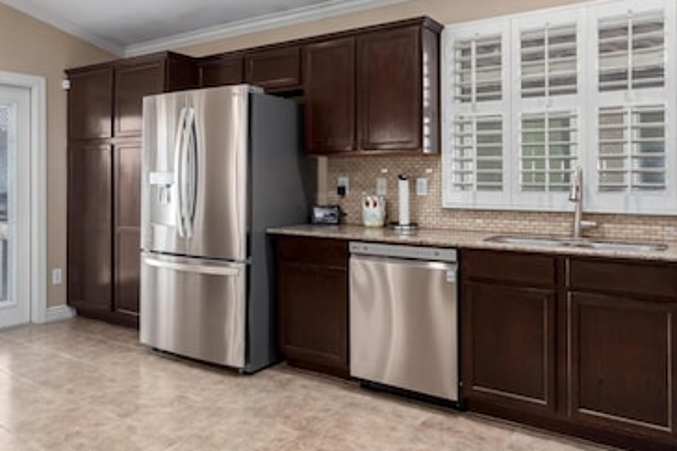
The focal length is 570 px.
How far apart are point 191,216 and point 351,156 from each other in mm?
1218

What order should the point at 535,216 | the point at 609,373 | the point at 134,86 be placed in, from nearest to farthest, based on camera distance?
the point at 609,373, the point at 535,216, the point at 134,86

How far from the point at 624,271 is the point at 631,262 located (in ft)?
0.17

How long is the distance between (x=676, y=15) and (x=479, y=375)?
2129 mm

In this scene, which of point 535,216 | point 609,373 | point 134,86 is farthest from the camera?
point 134,86

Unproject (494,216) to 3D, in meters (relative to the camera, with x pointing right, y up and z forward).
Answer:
(0.94, 0.07, 3.68)

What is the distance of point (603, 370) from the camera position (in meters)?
2.82

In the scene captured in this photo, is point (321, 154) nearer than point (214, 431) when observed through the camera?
No

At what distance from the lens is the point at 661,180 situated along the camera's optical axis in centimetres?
321

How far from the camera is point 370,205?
3.86 m

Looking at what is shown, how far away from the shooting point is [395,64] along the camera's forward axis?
354 cm

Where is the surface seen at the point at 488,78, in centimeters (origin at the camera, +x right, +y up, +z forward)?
(92, 92, 361)

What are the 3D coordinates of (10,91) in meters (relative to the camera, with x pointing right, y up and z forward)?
(-2.73, 1.11, 4.35)

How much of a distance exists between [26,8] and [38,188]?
1.51 m

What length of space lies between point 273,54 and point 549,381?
2.68 m

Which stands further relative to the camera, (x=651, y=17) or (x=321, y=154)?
(x=321, y=154)

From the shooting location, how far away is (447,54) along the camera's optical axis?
369 centimetres

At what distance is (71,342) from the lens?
4.19 m

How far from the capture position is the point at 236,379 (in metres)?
3.57

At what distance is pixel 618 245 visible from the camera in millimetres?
3273

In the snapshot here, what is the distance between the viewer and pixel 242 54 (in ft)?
13.6

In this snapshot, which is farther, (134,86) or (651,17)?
(134,86)

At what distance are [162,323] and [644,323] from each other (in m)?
2.80
